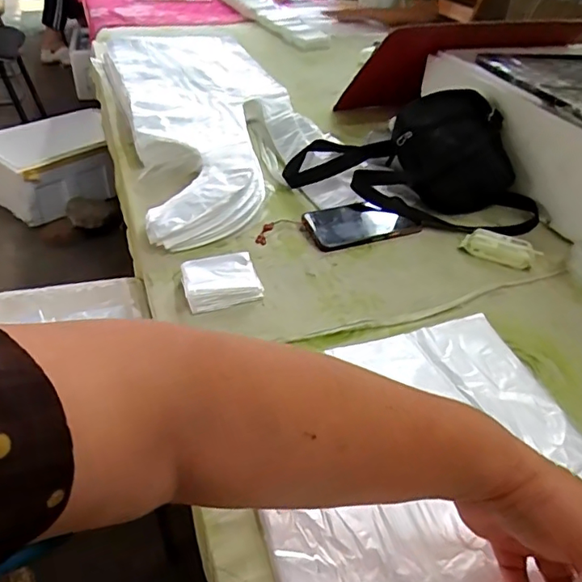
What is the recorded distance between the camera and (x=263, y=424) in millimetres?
256

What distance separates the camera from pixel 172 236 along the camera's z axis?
2.258ft

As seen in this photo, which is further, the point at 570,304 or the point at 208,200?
the point at 208,200

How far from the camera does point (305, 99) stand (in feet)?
4.200

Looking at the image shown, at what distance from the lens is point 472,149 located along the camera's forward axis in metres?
0.769

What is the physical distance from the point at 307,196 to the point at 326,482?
0.577 metres

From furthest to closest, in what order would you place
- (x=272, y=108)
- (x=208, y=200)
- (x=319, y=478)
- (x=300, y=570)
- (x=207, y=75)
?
1. (x=207, y=75)
2. (x=272, y=108)
3. (x=208, y=200)
4. (x=300, y=570)
5. (x=319, y=478)

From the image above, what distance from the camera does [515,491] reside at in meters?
0.309

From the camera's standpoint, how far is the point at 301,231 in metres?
0.739

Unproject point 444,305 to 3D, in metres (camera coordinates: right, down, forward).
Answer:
(0.182, 0.017, 0.624)

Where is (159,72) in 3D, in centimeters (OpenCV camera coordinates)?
(-28.7, -47.8, 114.5)

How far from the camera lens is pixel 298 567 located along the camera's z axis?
0.385 metres

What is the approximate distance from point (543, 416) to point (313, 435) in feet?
1.074

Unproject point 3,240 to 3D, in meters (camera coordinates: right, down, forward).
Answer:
(-1.057, -0.186, 1.929)

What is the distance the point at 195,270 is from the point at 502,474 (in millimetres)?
422

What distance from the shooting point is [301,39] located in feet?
4.791

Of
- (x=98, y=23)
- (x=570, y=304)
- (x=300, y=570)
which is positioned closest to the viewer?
(x=300, y=570)

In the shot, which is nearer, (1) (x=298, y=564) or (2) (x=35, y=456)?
(2) (x=35, y=456)

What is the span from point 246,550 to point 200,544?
0.035m

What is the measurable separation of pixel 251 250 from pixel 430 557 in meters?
0.435

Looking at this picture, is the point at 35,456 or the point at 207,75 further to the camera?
the point at 207,75

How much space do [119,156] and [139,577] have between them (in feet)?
2.704

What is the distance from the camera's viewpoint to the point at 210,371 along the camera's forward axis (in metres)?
0.253
